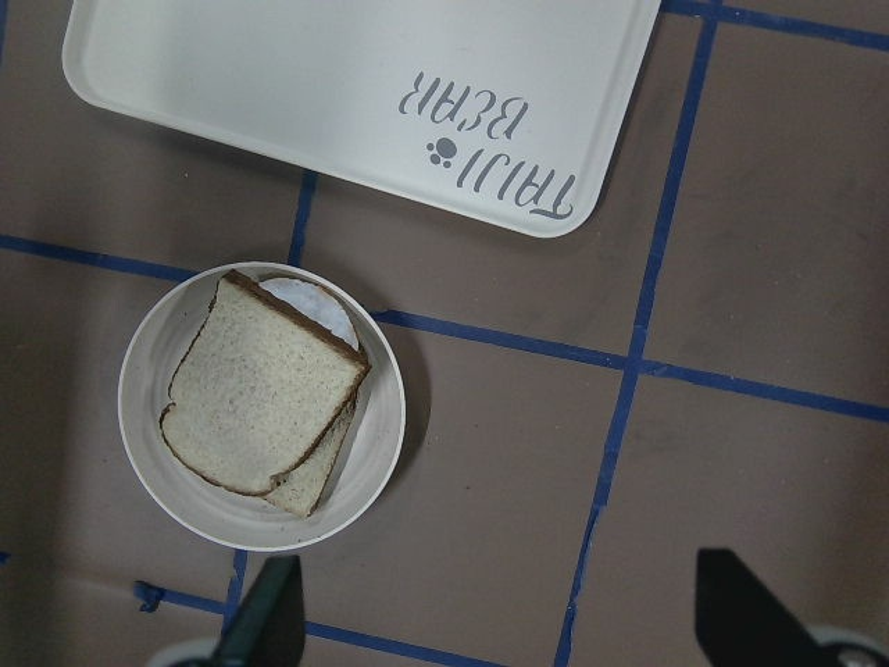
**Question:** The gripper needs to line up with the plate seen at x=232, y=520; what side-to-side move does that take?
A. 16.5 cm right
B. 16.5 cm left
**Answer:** B.

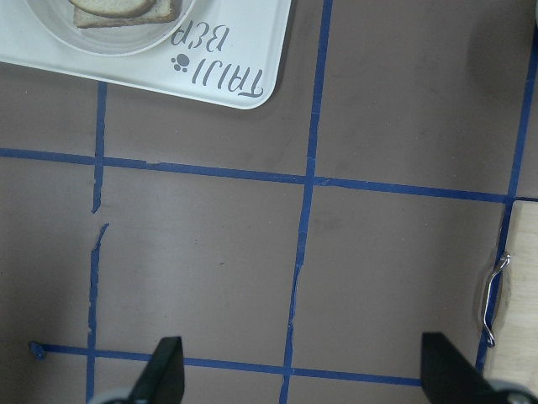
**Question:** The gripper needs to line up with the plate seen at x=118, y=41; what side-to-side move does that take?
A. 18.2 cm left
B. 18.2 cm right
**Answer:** A.

